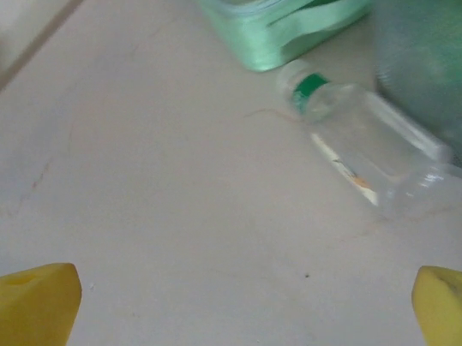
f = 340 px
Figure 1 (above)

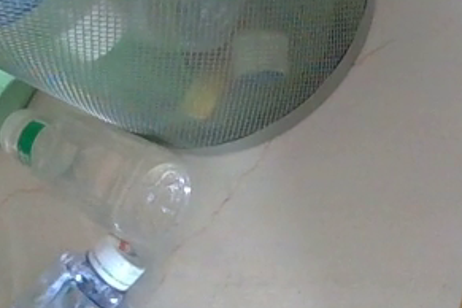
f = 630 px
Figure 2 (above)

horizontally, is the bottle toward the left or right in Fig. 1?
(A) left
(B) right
(B) right
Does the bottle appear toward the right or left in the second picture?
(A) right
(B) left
(B) left
